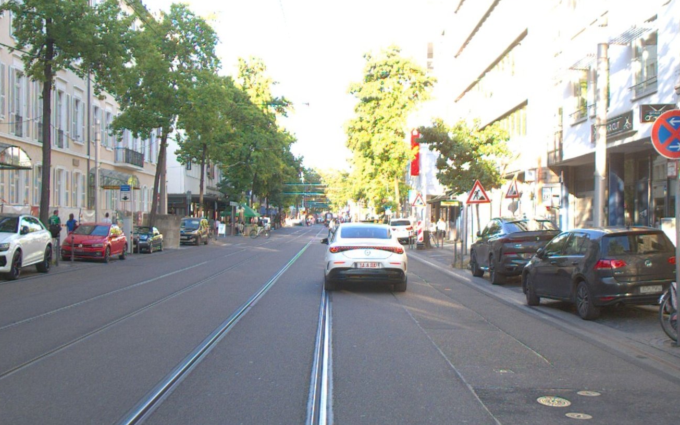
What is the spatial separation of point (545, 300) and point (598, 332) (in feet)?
16.6

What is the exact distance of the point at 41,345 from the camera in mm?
10308

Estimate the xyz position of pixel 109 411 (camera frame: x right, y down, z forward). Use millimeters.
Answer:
(-1819, 1501, 6660)

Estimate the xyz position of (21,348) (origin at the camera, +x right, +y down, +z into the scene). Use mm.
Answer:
(-3792, 1546, 10078)

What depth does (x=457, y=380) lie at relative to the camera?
26.3ft

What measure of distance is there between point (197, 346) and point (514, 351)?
12.4ft

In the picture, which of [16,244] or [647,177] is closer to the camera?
[16,244]

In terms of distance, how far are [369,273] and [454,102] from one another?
45.3 meters

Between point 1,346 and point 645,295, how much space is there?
31.1 feet

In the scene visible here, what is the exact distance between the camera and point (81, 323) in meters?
12.5

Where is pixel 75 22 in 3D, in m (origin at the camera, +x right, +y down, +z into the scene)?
(-8.43, -5.78, 27.00)

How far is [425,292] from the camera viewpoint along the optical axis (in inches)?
717

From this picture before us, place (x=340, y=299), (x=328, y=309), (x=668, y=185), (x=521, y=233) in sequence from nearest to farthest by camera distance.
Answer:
(x=328, y=309)
(x=340, y=299)
(x=521, y=233)
(x=668, y=185)

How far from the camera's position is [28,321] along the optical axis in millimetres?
12663

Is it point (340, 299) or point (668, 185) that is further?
point (668, 185)

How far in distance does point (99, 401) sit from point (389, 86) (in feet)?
191

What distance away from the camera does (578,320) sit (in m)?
13.5

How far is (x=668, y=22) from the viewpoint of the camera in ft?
73.0

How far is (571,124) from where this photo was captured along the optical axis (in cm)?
3115

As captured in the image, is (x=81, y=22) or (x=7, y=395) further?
(x=81, y=22)

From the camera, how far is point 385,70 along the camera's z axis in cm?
6419

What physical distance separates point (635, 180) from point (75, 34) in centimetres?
1885

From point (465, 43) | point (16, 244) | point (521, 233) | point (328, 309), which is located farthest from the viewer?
point (465, 43)
